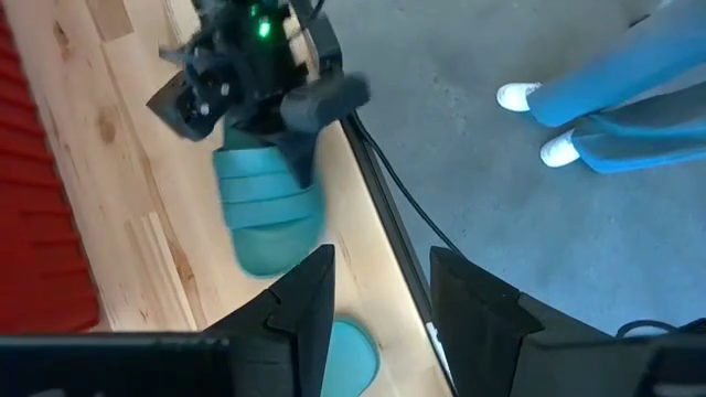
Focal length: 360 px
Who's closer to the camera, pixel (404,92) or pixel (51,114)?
pixel (51,114)
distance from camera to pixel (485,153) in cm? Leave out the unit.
120.8
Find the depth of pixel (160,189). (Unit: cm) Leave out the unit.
39.5
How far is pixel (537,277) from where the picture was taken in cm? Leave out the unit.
117.9
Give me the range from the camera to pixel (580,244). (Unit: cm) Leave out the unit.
118.7
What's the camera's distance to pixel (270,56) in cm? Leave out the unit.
24.9
